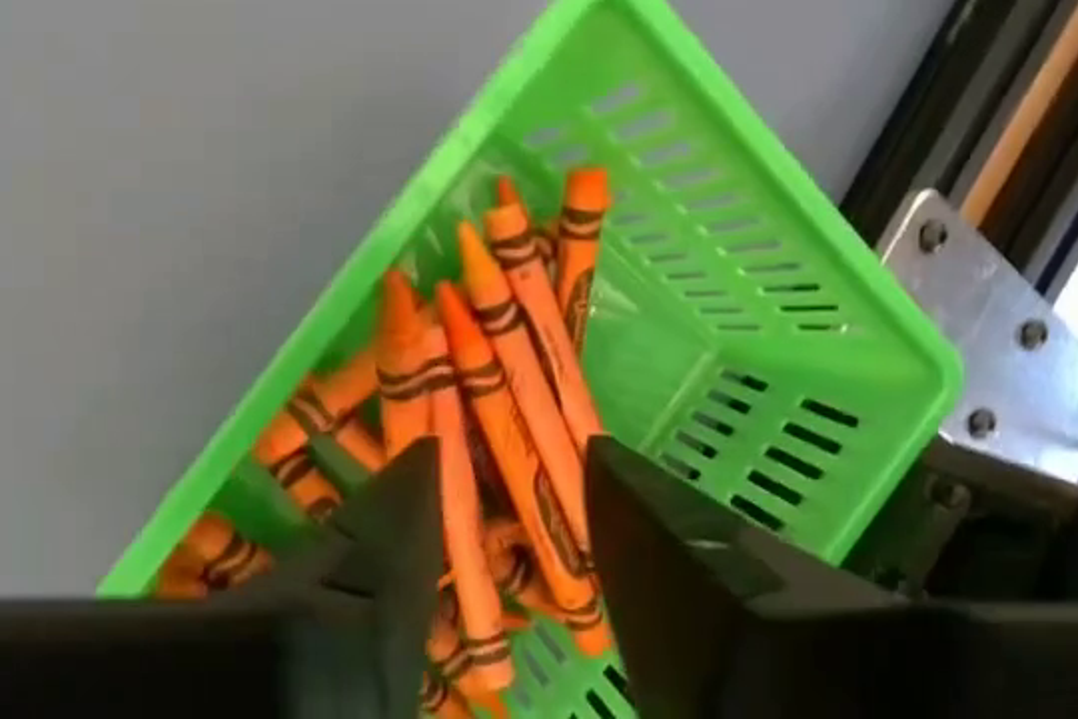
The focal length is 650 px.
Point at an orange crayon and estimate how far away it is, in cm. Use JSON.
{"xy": [484, 380], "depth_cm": 13.1}
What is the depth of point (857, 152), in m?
0.181
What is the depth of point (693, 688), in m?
0.072
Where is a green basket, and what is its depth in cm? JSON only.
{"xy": [771, 366], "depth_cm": 16.3}
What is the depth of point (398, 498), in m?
0.078
